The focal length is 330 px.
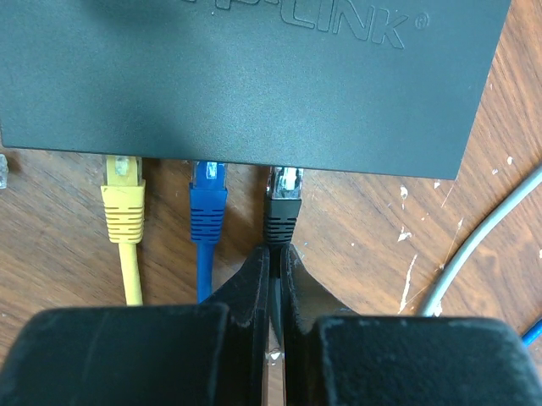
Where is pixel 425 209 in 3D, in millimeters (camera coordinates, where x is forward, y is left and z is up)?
(173, -77, -1)

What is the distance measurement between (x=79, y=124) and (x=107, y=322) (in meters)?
0.076

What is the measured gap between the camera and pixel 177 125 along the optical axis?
97 mm

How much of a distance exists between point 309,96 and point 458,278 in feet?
0.514

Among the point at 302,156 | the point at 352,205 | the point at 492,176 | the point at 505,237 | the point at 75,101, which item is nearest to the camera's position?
the point at 75,101

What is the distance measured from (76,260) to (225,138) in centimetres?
7.9

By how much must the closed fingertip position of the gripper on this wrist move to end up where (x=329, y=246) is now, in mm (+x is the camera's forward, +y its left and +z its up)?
(13, -26, -1)

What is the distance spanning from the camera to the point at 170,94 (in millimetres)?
94

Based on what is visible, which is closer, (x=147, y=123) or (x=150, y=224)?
(x=147, y=123)

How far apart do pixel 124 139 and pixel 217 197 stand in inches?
1.49

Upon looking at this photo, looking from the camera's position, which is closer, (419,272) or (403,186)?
(403,186)

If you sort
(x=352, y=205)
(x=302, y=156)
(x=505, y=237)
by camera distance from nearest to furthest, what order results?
1. (x=302, y=156)
2. (x=352, y=205)
3. (x=505, y=237)

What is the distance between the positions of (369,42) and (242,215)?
81mm

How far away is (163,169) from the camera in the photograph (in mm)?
127

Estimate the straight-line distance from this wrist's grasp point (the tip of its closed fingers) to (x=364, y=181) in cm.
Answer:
5.2

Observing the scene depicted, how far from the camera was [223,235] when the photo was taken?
14.4 centimetres

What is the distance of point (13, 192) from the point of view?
4.51 inches

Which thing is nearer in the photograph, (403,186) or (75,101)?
(75,101)

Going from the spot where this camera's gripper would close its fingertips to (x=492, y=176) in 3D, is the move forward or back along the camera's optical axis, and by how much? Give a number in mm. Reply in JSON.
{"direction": "forward", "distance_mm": 30}

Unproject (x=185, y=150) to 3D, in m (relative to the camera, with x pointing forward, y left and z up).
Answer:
(0.101, 0.028, 0.018)

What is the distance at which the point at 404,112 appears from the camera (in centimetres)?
12.0

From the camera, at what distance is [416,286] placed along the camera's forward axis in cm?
19.1

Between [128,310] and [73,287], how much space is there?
0.394ft

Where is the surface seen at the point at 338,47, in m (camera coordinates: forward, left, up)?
(0.105, -0.019, 0.051)

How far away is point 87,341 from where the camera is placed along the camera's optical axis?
3.2cm

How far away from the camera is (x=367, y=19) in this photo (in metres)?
0.106

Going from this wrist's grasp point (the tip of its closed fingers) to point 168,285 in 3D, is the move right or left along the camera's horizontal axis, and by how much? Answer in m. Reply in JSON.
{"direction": "left", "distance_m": 0.046}
